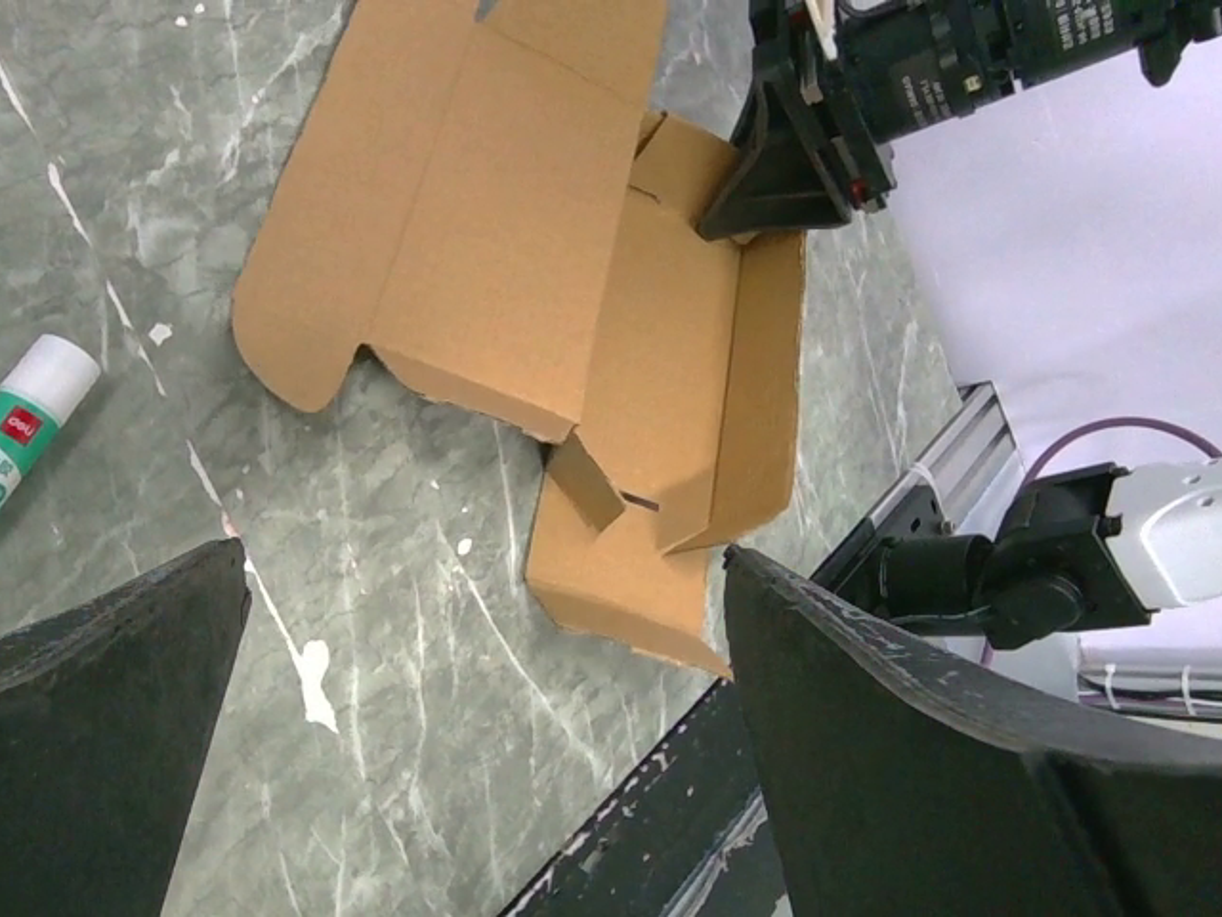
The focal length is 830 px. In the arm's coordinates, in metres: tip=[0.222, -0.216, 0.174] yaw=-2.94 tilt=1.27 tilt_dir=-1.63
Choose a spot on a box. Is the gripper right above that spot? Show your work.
Box: at (480, 247)
Going straight down, the gripper lands at: (187, 621)
Error right in the picture ≈ 0.093 m
Error up in the picture ≈ 0.161 m
Picture right, in the arm's axes = (cos(yaw), sin(yaw)) = (cos(-2.94), sin(-2.94)) = (-0.980, -0.200)
Picture up, in the arm's axes = (-sin(yaw), cos(yaw)) = (0.200, -0.980)
Move = error right * picture right + error up * picture up = 0.093 * (-0.980, -0.200) + 0.161 * (0.200, -0.980) = (-0.059, -0.176) m
Target = tip + move = (0.222, -0.216) + (-0.059, -0.176) = (0.163, -0.392) m
Distance to move = sqrt((-0.059)^2 + (-0.176)^2) = 0.186 m
Lined up (within 0.02 m)? 0.186 >= 0.02, so no
